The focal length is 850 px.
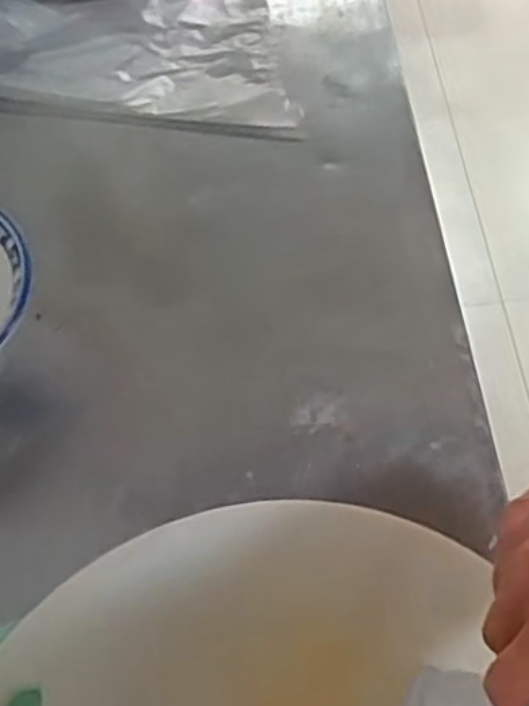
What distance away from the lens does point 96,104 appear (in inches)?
31.98

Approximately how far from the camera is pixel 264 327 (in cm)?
64.6

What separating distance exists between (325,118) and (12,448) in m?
0.40

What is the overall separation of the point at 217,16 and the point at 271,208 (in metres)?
0.27

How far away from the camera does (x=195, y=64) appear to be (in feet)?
2.73

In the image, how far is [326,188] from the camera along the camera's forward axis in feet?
2.40

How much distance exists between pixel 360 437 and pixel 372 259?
0.17m

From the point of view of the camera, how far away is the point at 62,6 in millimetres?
904

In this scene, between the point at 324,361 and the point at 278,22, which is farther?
the point at 278,22

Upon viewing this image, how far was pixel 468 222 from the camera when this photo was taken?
1.87 m

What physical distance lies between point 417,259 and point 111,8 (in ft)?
1.46

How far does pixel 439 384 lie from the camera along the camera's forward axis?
591mm

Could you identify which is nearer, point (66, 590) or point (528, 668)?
point (528, 668)

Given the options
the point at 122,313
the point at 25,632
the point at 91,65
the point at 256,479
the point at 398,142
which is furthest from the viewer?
the point at 91,65

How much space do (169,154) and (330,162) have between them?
140 mm

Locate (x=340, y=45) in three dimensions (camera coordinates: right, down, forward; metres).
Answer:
(0.076, -0.297, 0.849)

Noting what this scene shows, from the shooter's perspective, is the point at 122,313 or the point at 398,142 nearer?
the point at 122,313

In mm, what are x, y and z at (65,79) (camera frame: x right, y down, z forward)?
(-185, -256, 838)

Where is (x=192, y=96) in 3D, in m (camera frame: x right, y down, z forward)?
(-0.063, -0.230, 0.798)

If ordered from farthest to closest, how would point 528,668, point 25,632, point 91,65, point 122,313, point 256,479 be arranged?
point 91,65
point 122,313
point 256,479
point 25,632
point 528,668

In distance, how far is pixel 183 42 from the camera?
2.813ft

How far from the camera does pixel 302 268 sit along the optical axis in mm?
677
